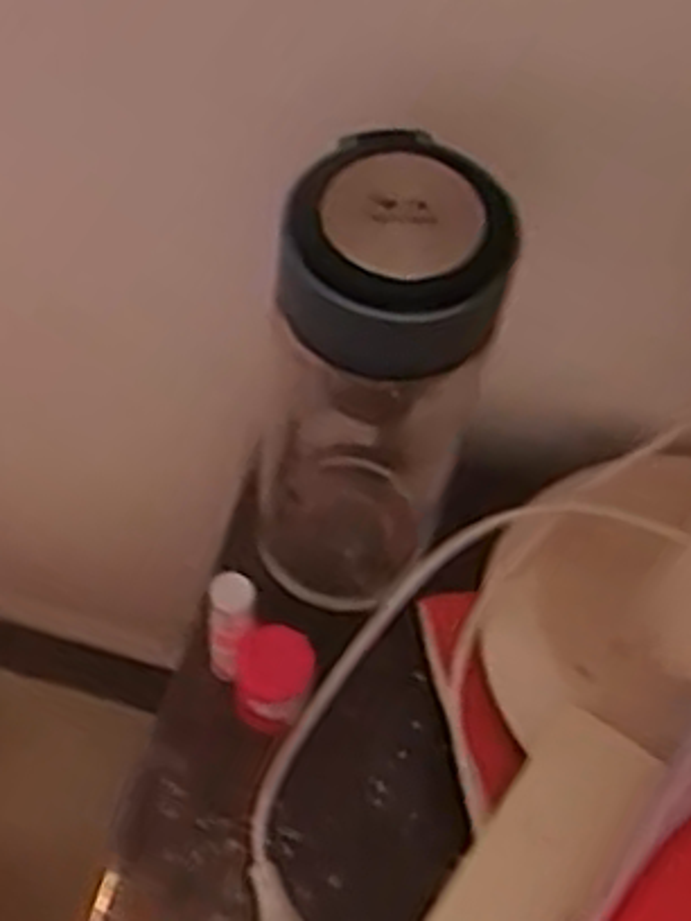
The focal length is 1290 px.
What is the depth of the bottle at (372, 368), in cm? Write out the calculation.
Edges: (431, 135), (290, 592)
Actual size ≈ 17.8 cm
Apparent size = sqrt((431 - 290)^2 + (592 - 135)^2) = 478 px
Distance from the camera = focal length * actual size / apparent size = 1290 * 17.8 / 478 = 48.0 cm
